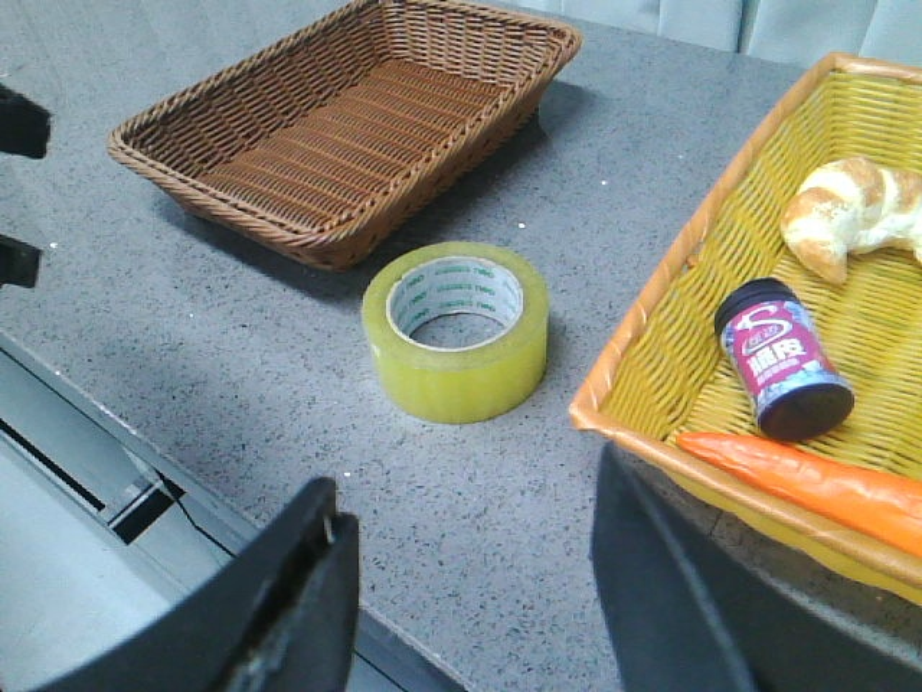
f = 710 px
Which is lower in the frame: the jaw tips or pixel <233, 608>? In the frame, pixel <233, 608> appears lower than the jaw tips.
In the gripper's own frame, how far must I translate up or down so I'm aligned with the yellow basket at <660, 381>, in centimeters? It's 8.8 centimeters down.
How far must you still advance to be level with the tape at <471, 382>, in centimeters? Roughly 25.6 centimeters.
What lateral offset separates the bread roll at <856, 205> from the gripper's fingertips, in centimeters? Close to 24.2 centimeters to the right.
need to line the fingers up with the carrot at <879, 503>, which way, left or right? Confirmed: right.
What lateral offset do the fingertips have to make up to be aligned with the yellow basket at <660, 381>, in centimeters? Something like 10.4 centimeters to the right.
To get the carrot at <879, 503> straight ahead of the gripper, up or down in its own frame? To aim directly at the carrot at <879, 503>, the end effector must shift, in its own frame, down.
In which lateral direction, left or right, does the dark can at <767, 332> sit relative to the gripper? I'm going with right.
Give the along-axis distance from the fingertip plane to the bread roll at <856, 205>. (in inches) 13.6 inches more.
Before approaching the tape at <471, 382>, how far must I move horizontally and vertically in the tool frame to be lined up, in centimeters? To line the gripper up with the tape at <471, 382> in its own frame, it should move 0.3 centimeters to the right and 9.3 centimeters down.
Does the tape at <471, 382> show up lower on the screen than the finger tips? No.
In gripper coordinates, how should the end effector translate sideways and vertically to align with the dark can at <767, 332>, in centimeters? It's 15.8 centimeters to the right and 6.2 centimeters down.
